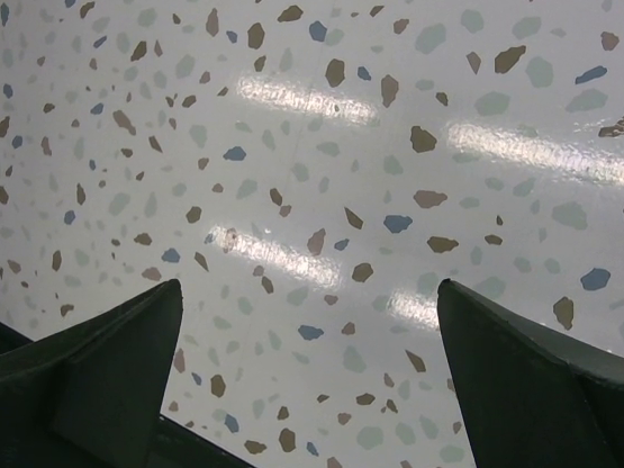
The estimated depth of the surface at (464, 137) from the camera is 27.8 centimetres.
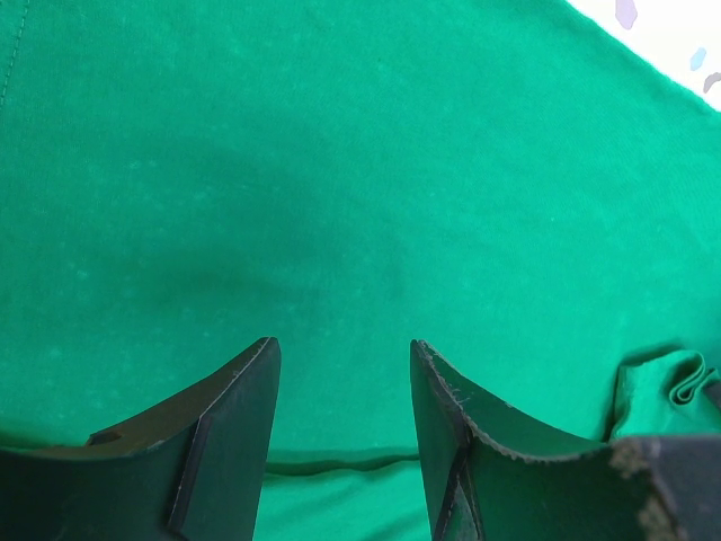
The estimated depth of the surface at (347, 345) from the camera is 20.5 centimetres.
